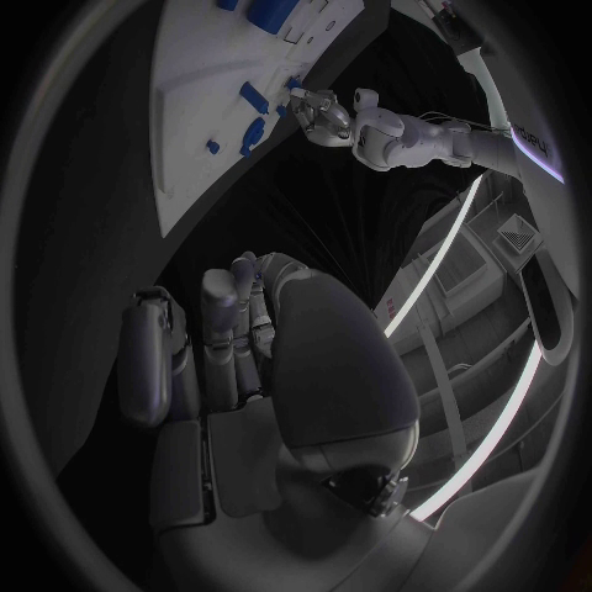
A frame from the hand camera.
Could you estimate how far the spot at <220, 158> is from the camera? Answer: I'd estimate 25.2 centimeters.
How far back from the lens is the spot at <163, 264>? Answer: The depth is 29.6 centimeters.
For this image, determine the depth of the spot at <220, 128>. Answer: Roughly 16.3 centimeters from the viewpoint.
Can you tell me whether the spot at <159, 163> or the spot at <392, 211> is closer to the camera? Answer: The spot at <159, 163> is nearer the lens.
Please compare the spot at <185, 159> and the spot at <437, 290> and say which is nearer to the camera. Answer: The spot at <185, 159> is nearer the lens.
